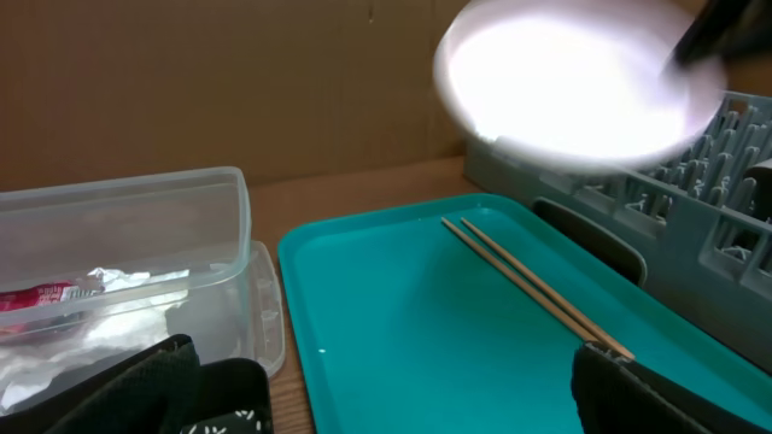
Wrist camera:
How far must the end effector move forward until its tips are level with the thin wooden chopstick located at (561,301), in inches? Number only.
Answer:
8
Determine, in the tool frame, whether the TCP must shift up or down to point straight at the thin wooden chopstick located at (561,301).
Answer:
down
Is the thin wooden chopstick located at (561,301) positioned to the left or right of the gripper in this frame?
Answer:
right
